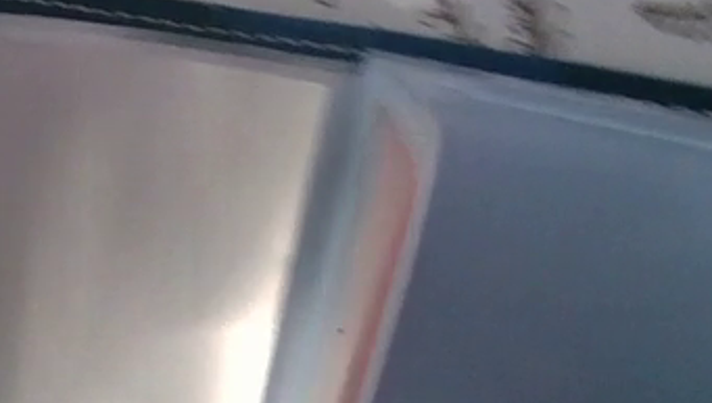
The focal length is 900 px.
[INFO] the sleeve near (343,381) depth from viewpoint: 12.6 centimeters
[INFO] the surface at (32,270) distance from viewpoint: 13.7 centimeters
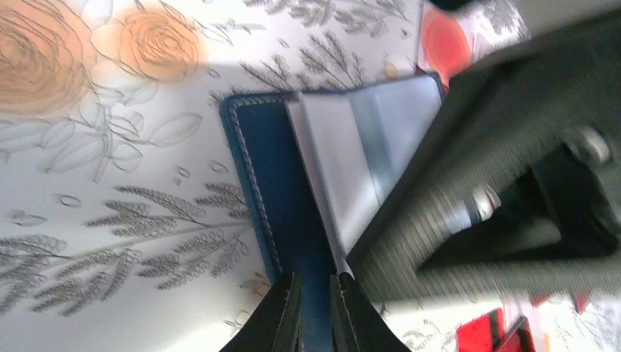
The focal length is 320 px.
[INFO] the card holder near (267,177) depth from viewpoint: 13.2 centimeters
[INFO] the surface at (597,204) distance from viewpoint: 7.8 centimeters
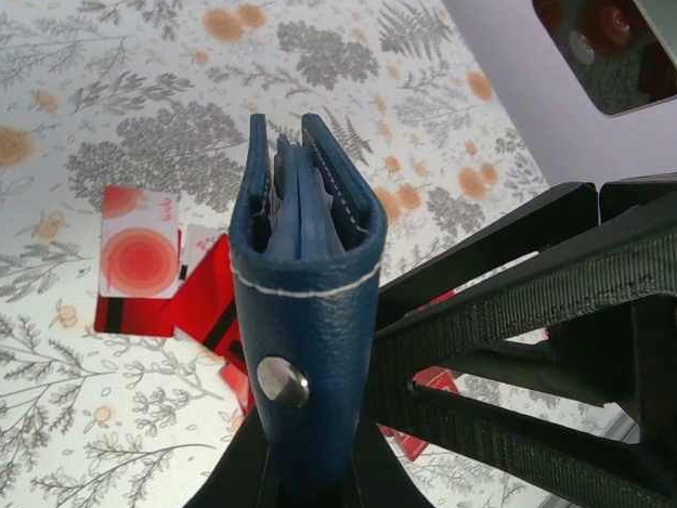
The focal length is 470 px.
[INFO] the snapped-shut card holder near (307,318) depth from viewpoint: 4.8 centimeters
[INFO] the surface at (352,481) distance from viewpoint: 6.3 centimeters
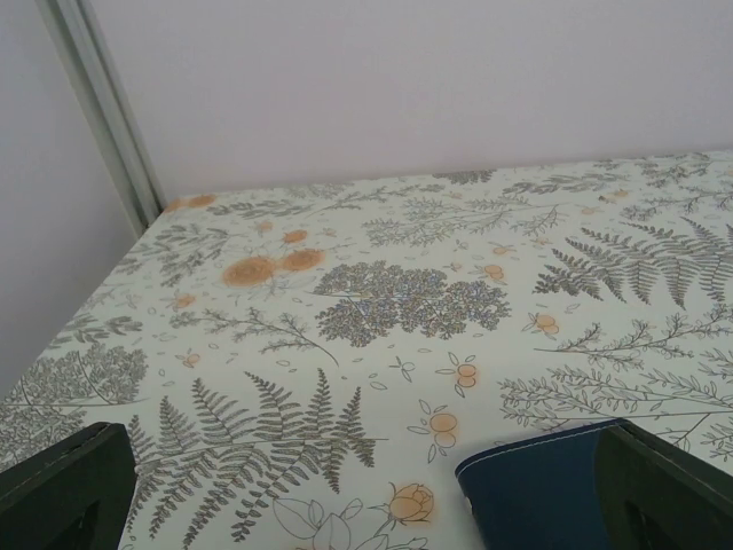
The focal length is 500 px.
[INFO] the card holder near (537,493) depth from viewpoint: 18.7 centimeters
[INFO] the surface at (315,494) distance from viewpoint: 21.6 centimeters
